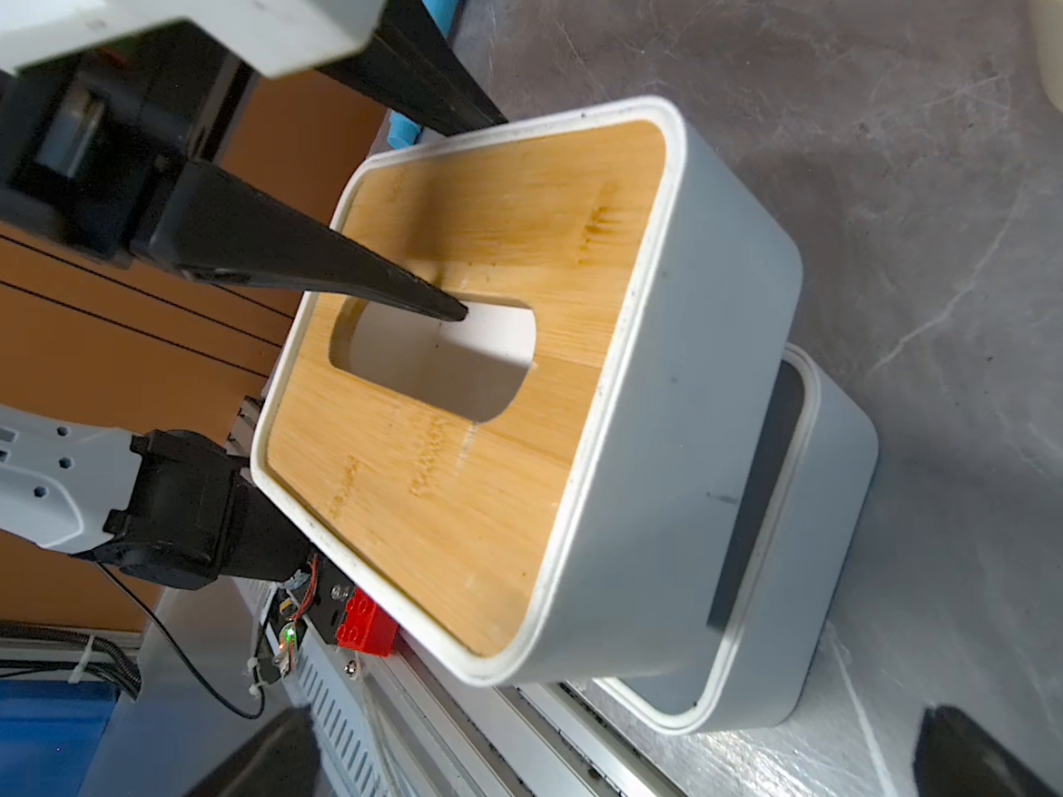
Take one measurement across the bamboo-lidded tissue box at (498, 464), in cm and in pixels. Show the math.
True span ~ 12.6 cm
Edges: (443, 664), (599, 107)
Span in the image = sqrt((599 - 443)**2 + (664 - 107)**2) = 578 px
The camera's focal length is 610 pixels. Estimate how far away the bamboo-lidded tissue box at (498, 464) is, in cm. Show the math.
Depth = focal length * true span / span in the image = 610 * 12.6 / 578 = 13.3 cm
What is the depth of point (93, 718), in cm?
65.8
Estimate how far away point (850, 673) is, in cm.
21.9
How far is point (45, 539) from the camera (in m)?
0.359
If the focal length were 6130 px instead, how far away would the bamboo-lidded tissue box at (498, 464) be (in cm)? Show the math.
Depth = focal length * true span / span in the image = 6130 * 12.6 / 578 = 133.6 cm
